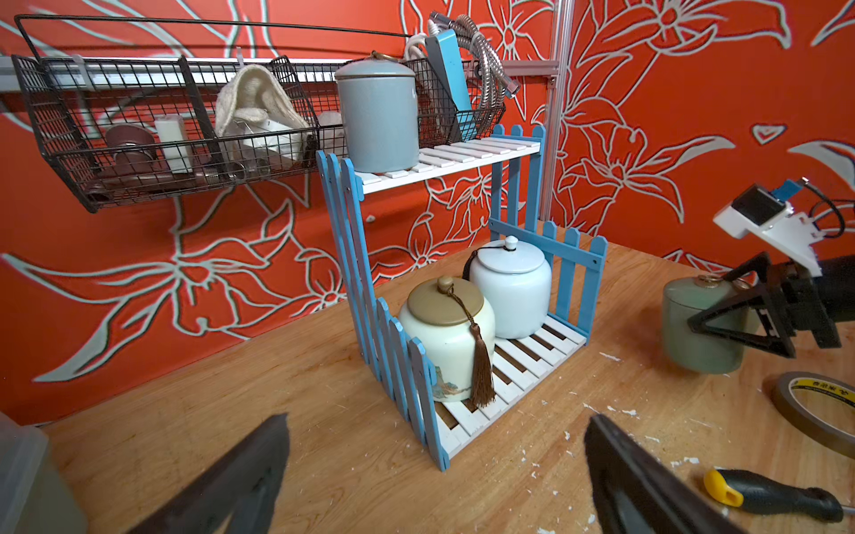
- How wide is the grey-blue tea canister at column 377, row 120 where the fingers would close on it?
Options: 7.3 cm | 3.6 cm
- 7.3 cm
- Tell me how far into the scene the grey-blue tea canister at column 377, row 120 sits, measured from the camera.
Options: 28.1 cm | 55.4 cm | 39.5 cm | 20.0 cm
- 28.1 cm
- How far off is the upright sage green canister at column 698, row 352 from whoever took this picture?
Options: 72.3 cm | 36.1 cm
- 36.1 cm
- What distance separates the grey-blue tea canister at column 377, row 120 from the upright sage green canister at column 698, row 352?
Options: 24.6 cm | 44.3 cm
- 44.3 cm
